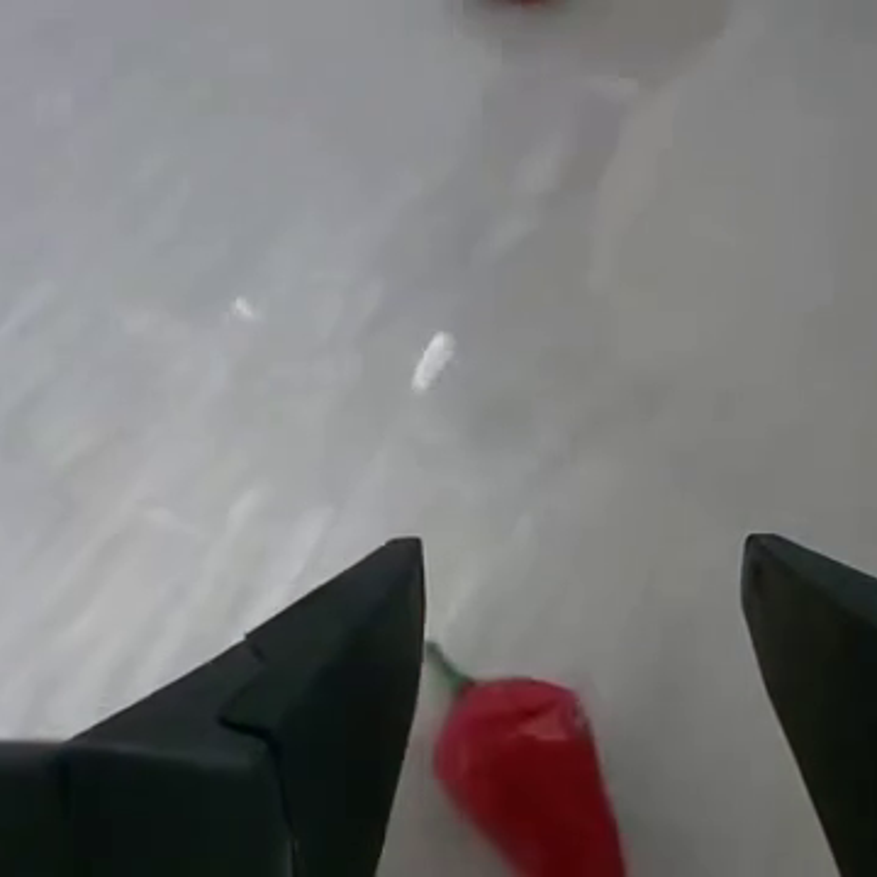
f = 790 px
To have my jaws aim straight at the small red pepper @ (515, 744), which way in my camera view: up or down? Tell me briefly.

Needs to go down.

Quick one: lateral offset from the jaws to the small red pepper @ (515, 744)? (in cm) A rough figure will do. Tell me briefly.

Maybe 1 centimeter to the left.

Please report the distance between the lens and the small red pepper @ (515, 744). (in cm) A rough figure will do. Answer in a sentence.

I'd estimate 13 centimeters.

